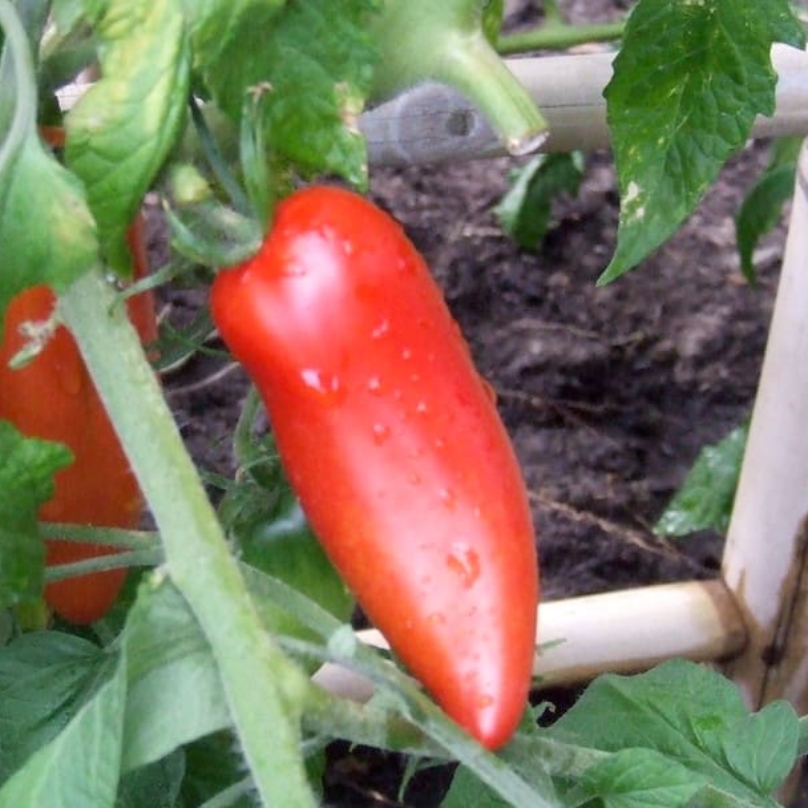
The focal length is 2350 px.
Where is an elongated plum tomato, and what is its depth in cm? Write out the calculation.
Location: (395, 448)
Opposite edges: (289, 200), (513, 730)
Apparent size = √((513 - 289)² + (730 - 200)²) = 575 px
Actual size ≈ 10.5 cm
Depth = focal length × actual size / apparent size = 2350 × 10.5 / 575 = 42.9 cm
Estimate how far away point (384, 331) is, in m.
0.43
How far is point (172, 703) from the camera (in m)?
0.41
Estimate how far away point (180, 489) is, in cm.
41.2
